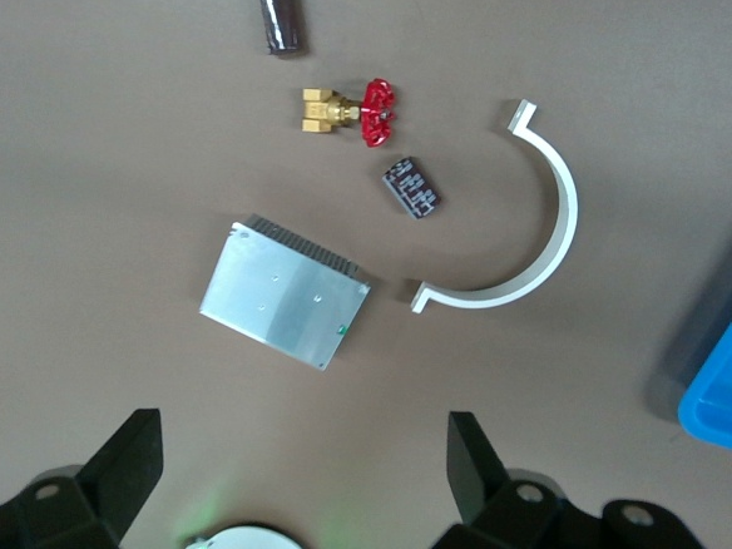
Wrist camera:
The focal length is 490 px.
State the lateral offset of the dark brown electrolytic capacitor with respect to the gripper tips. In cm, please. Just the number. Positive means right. -3.1
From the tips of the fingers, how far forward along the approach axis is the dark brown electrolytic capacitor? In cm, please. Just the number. 22.7
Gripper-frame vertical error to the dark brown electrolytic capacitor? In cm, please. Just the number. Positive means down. -23.1
